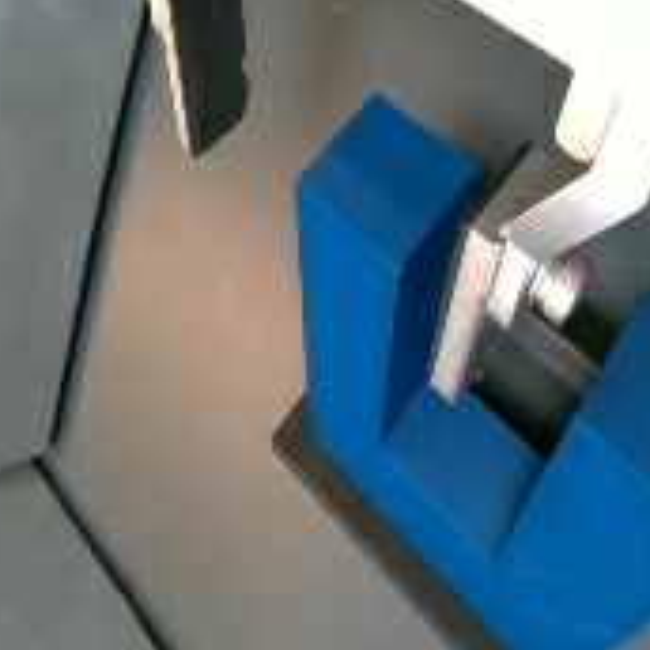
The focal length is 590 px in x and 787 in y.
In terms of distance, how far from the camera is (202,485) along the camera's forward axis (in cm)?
29.3

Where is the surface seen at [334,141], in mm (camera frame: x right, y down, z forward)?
(2, -32, 141)

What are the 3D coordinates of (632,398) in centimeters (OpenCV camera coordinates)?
(5.7, 1.0, 11.1)

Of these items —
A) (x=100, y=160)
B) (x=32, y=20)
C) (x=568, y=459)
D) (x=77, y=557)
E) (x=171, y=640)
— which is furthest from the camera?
(x=77, y=557)

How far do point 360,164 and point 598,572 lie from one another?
0.085m

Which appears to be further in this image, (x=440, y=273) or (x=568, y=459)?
(x=440, y=273)

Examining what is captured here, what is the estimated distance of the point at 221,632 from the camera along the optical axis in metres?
0.296

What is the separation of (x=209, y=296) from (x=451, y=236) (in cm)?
16.1

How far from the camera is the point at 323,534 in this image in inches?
10.12

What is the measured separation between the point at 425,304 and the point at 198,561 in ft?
0.657

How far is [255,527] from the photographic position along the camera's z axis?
27.7 cm

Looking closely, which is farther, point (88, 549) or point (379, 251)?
point (88, 549)

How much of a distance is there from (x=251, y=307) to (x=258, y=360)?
0.060 ft

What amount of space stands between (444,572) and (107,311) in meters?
0.212

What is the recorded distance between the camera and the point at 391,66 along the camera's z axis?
221 mm

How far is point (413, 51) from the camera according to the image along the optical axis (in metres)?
0.216

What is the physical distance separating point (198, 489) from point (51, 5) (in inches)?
7.31

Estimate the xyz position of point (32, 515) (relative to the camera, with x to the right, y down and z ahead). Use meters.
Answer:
(-0.180, 0.088, 0.349)

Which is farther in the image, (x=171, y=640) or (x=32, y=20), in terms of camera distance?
(x=171, y=640)

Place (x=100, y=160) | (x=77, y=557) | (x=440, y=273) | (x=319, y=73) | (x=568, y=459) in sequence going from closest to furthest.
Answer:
(x=568, y=459) < (x=440, y=273) < (x=319, y=73) < (x=100, y=160) < (x=77, y=557)

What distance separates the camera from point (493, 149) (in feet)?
0.674

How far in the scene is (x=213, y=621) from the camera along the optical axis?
298mm

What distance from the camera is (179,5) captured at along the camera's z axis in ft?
0.456
